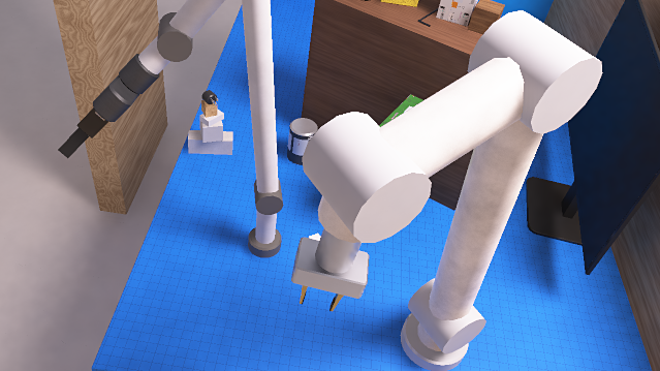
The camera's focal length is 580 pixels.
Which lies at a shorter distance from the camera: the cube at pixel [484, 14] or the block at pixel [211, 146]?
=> cube
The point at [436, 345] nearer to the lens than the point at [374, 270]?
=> Yes
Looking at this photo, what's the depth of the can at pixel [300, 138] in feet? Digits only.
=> 5.0
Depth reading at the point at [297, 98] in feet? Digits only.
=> 5.9
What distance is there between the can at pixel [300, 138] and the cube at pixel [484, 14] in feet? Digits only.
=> 1.7
